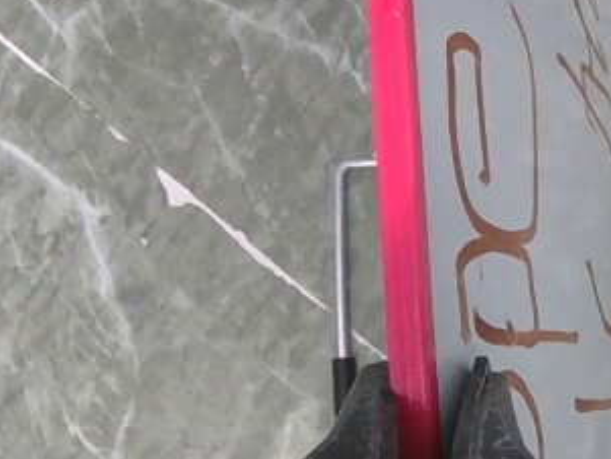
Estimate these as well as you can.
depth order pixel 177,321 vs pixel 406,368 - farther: pixel 177,321
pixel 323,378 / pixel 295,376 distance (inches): 0.5
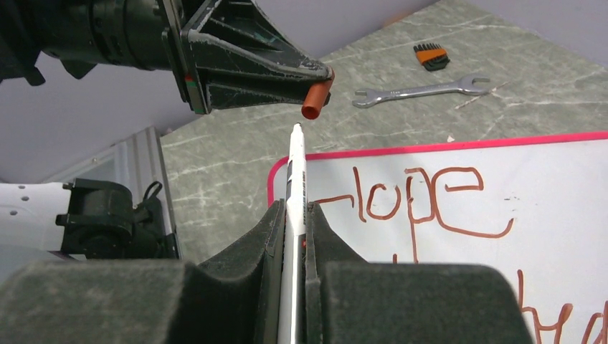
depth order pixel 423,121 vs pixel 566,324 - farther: pixel 423,121
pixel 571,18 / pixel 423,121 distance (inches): 11.4
